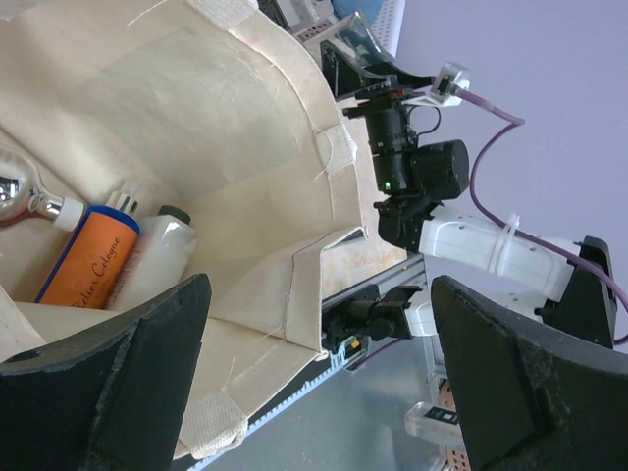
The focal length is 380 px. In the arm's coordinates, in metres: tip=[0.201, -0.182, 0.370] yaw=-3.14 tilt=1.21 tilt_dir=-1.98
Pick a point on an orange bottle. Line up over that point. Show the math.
Orange bottle: pixel (81, 280)
Where the gripper would land: (92, 291)
Error right in the image ≈ -0.010 m
Error up in the image ≈ 0.010 m
Image right, in the arm's axes = (cos(yaw), sin(yaw)) = (cos(-3.14), sin(-3.14)) = (-1.000, -0.002)
Image up, in the arm's axes = (-sin(yaw), cos(yaw)) = (0.002, -1.000)
Move = error right × image right + error up × image up = -0.010 × (-1.000, -0.002) + 0.010 × (0.002, -1.000) = (0.010, -0.010) m
New position = tip + move = (0.201, -0.182) + (0.010, -0.010) = (0.211, -0.192) m
Length of the move = √(0.010² + (-0.010)²) = 0.014 m
Lined up before moving (within 0.02 m)? 0.014 < 0.02, so yes
